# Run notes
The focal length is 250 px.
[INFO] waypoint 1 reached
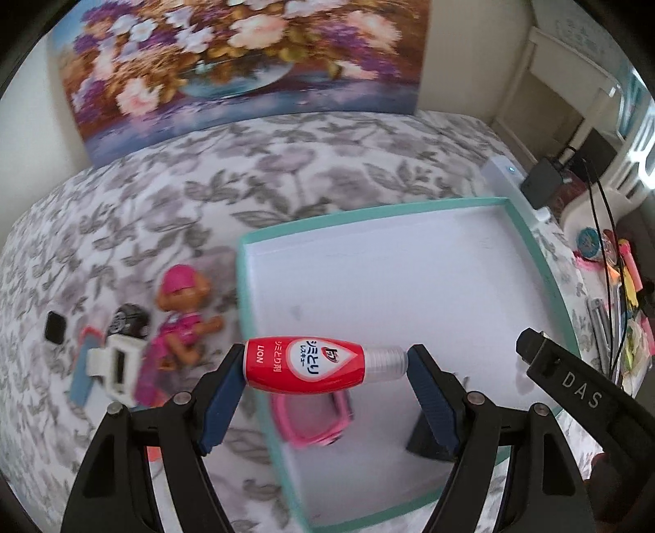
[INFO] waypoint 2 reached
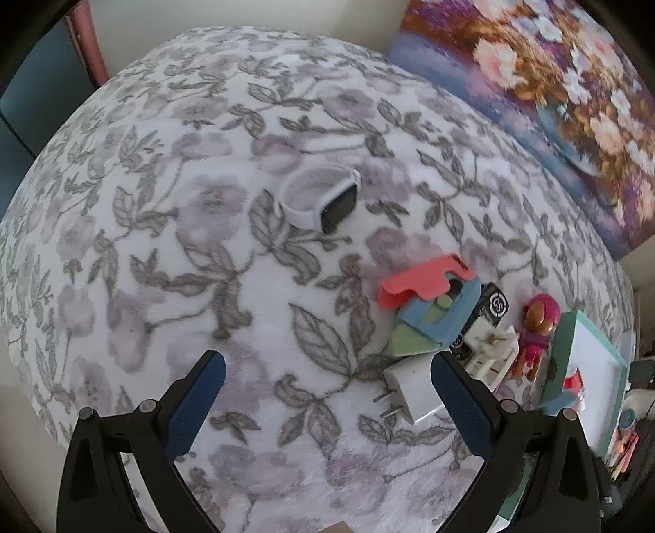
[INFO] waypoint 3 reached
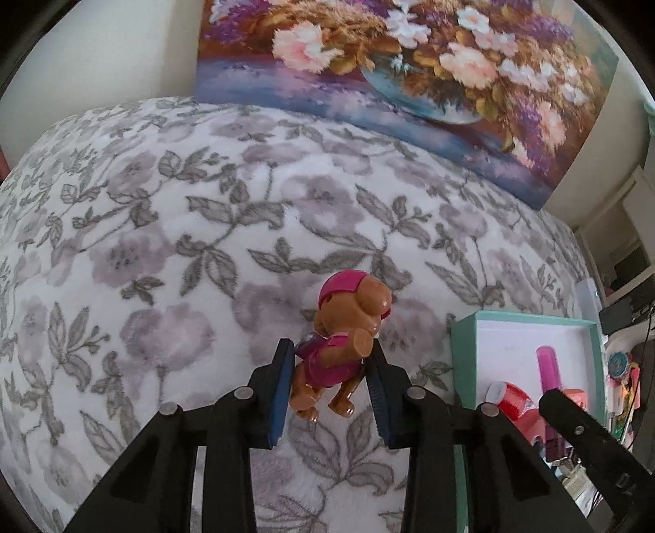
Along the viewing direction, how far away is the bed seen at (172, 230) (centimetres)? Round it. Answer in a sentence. Measured from the camera, the bed seen at (172, 230) is 17 centimeters away.
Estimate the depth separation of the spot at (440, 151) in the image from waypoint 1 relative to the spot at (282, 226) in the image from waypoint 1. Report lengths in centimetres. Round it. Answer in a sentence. Along the depth axis, the spot at (440, 151) in the image from waypoint 1 lies beyond the spot at (282, 226) in the image from waypoint 1 by 10 centimeters.
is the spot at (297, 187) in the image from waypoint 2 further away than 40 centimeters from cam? No
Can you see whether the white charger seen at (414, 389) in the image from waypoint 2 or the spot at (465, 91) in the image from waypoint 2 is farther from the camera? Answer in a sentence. Between the white charger seen at (414, 389) in the image from waypoint 2 and the spot at (465, 91) in the image from waypoint 2, the more distant from the lens is the spot at (465, 91) in the image from waypoint 2.
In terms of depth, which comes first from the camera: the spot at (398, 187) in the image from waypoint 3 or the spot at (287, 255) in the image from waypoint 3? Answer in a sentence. Measured from the camera, the closer of the spot at (398, 187) in the image from waypoint 3 and the spot at (287, 255) in the image from waypoint 3 is the spot at (287, 255) in the image from waypoint 3.
